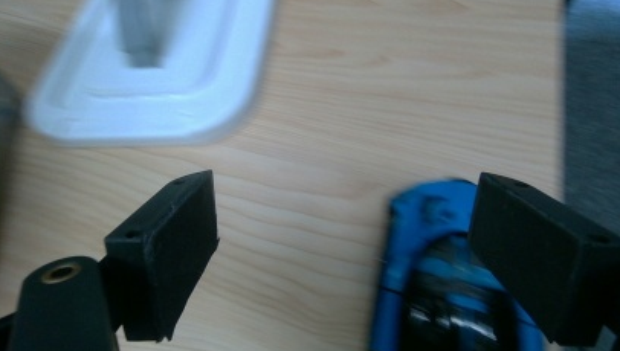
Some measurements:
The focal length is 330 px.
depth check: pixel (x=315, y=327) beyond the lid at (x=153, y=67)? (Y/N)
N

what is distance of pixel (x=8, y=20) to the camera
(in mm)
313 mm

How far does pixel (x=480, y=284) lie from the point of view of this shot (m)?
0.131 m

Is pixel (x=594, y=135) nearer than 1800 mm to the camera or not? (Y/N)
Y

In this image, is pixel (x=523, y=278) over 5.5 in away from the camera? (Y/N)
N

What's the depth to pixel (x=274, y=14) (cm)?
26.7 cm

